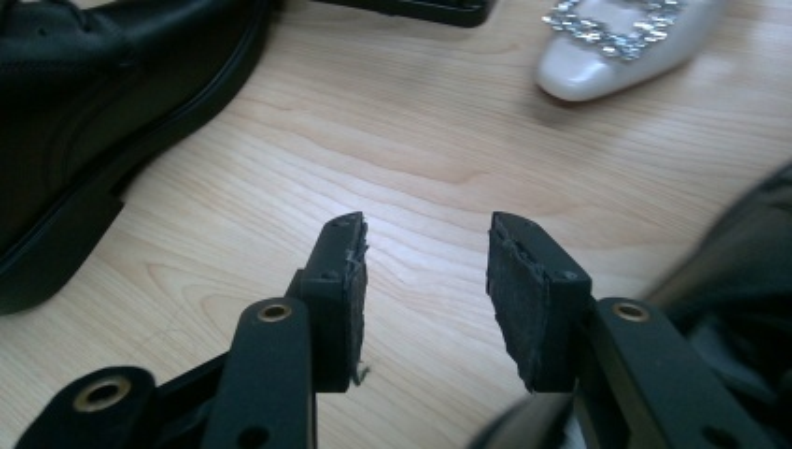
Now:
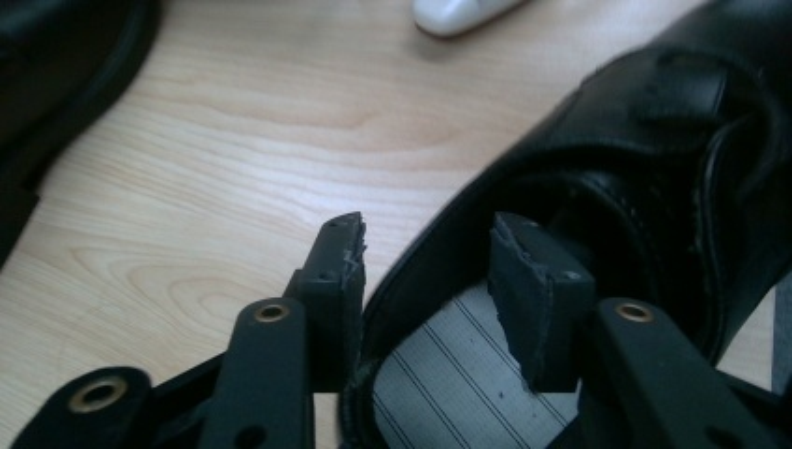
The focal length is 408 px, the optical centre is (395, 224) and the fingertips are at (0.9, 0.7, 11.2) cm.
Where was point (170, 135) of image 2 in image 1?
[263, 161]
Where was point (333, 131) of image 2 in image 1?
[435, 184]
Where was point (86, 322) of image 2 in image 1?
[152, 345]
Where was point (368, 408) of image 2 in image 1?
out of view
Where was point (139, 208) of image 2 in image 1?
[220, 232]
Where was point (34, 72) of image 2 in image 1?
[147, 83]
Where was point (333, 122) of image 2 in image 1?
[436, 174]
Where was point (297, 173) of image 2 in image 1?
[394, 222]
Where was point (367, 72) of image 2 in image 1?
[476, 126]
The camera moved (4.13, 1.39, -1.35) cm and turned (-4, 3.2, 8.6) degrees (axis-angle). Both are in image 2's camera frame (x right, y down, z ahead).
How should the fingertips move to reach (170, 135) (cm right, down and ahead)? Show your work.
Match in image 1: (263, 161)
Lens distortion: small
With the camera's turn undone = (263, 161) rotated by (4, -3.2, -8.6) degrees = (225, 153)
Parallax in x = 225 - 170 = 55 px
Pixels from centre = 225 - 395 = -170 px
Depth = (focal length * move right - pixels from centre * move ahead) / parallax = (408 * 4.13 - (-170) * (-1.35)) / 55 = (1685.04 - 229.5) / 55 = 1455.54 / 55 = 26.5 cm
Right of the camera = (x - centre x) * depth / focal length = (170 - 395) * 26.5 / 408 = -14.6 cm
Down from the camera = (y - centre y) * depth / focal length = (135 - 224) * 26.5 / 408 = -5.8 cm
From the fingertips = (right, down, depth) - fingertips = (-14.6, -5.8, 26.5) - (0.9, 0.7, 11.2) = (-15.5, -6.5, 15.3) cm
Would closing now pinch that exact spot? no
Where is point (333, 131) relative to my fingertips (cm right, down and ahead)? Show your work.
Match in image 1: (435, 184)
Lens distortion: small
With the camera's turn undone = (435, 184) rotated by (4, -3.2, -8.6) degrees = (404, 151)
Parallax in x = 404 - 333 = 71 px
Pixels from centre = 404 - 395 = 9 px
Depth = (focal length * move right - pixels from centre * move ahead) / parallax = (408 * 4.13 - 9 * (-1.35)) / 71 = (1685.04 - (-12.15)) / 71 = 1697.19 / 71 = 23.9 cm
Right of the camera = (x - centre x) * depth / focal length = (333 - 395) * 23.9 / 408 = -3.6 cm
Down from the camera = (y - centre y) * depth / focal length = (131 - 224) * 23.9 / 408 = -5.4 cm
From the fingertips = (right, down, depth) - fingertips = (-3.6, -5.4, 23.9) - (0.9, 0.7, 11.2) = (-4.5, -6.1, 12.7) cm
Would closing now pinch that exact spot? no
